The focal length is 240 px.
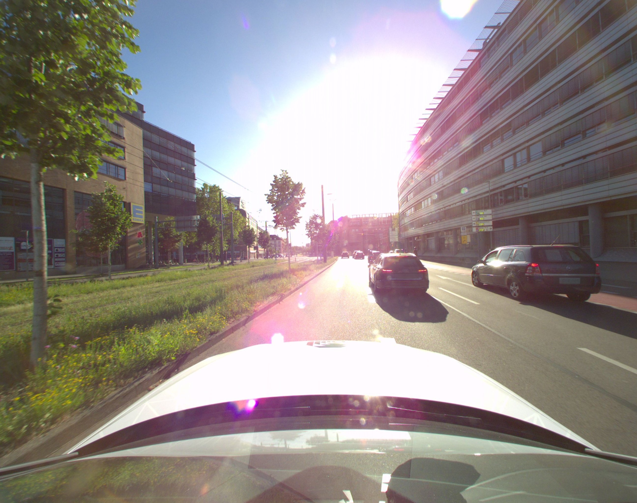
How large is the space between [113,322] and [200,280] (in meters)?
11.7

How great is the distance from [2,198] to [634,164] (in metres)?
55.2

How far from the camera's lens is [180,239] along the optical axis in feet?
118

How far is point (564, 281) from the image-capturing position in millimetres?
6152

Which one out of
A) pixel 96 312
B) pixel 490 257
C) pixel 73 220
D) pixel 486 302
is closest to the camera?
pixel 486 302

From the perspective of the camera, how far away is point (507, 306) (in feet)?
20.7

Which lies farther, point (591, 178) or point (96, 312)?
point (591, 178)

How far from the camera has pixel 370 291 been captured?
30.1ft

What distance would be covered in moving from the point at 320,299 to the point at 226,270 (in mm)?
19371

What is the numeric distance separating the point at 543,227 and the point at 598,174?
6287 millimetres

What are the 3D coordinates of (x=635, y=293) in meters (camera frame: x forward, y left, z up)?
(7.64, -10.03, -1.38)

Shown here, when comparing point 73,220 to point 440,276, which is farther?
point 73,220

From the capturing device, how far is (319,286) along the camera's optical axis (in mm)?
10721

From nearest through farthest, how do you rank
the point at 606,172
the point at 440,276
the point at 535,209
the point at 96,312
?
the point at 96,312
the point at 440,276
the point at 606,172
the point at 535,209

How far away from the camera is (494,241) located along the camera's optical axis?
28210 mm

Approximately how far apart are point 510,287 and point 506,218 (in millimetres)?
22251

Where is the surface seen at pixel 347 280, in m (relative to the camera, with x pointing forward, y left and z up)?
(12.58, -1.32, -1.59)

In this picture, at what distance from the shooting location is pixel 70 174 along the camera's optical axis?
3.03 m

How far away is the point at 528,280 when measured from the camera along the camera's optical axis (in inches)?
259

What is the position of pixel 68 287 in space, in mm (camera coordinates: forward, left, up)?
(12885, 13766, -2005)

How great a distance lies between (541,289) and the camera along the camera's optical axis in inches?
249

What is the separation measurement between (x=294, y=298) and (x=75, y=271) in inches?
1461

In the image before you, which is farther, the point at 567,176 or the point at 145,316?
the point at 567,176
